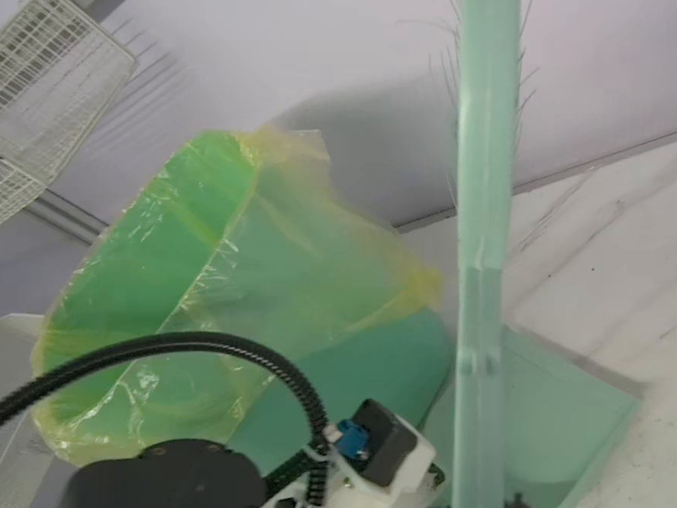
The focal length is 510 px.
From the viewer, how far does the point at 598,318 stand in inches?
16.02

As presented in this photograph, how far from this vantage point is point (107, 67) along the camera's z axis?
0.571 metres

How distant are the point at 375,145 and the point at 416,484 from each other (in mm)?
386

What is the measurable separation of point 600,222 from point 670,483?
226 millimetres

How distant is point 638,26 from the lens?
39.0 cm

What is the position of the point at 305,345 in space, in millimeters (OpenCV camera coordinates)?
(-18, 59, 377)

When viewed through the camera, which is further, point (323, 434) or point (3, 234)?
point (3, 234)

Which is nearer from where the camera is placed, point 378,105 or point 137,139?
point 378,105

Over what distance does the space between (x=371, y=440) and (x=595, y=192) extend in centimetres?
33.5

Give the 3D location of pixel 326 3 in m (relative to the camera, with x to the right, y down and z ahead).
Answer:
(-0.006, -0.209, 0.471)

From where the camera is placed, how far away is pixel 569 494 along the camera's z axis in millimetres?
353

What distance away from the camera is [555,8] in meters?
0.403

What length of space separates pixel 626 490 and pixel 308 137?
0.339 m

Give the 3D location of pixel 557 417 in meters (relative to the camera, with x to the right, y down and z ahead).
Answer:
(0.178, 0.125, 0.392)

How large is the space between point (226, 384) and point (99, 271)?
0.206 m

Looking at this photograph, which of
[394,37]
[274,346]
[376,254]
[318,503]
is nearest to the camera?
[318,503]

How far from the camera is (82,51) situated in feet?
1.854

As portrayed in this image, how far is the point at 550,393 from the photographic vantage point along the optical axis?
0.406m

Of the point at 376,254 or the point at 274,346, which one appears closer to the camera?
the point at 274,346

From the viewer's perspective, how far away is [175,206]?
1.697 ft

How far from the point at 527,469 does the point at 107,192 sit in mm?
664

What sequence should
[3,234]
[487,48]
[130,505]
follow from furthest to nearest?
[3,234], [130,505], [487,48]

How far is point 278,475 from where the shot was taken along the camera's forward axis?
266 mm
